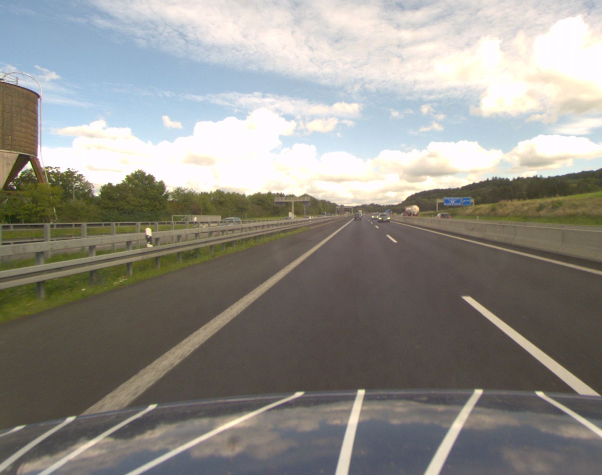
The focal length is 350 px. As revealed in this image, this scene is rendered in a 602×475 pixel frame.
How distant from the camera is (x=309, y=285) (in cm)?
836

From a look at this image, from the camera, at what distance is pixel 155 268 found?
39.6 ft

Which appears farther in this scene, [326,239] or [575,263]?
[326,239]

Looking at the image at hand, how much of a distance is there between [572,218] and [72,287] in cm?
4675

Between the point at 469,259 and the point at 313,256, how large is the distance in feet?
19.9

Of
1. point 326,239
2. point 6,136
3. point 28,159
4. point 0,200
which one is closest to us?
point 326,239

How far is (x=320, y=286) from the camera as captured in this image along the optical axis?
26.9 ft

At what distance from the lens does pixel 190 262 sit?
1434cm

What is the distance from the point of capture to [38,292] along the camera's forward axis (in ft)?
26.4

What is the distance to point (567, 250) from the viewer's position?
31.5 ft

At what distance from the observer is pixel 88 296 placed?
888cm

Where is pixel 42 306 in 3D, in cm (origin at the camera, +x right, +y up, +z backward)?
(-495, -133, -802)

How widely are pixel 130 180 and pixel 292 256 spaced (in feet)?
253

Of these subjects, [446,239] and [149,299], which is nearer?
[149,299]

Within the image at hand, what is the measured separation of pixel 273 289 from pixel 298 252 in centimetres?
723

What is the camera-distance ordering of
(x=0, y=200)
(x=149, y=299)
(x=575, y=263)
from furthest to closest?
(x=0, y=200) > (x=575, y=263) > (x=149, y=299)

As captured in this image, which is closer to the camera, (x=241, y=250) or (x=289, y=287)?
(x=289, y=287)

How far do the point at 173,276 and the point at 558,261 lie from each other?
446 inches

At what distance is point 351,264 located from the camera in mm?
11197

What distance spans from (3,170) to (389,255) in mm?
42448

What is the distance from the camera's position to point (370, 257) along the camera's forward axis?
497 inches

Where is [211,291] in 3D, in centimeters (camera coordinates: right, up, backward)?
(-191, -120, -853)

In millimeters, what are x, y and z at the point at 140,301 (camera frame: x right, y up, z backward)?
(-3138, -1284, -7911)
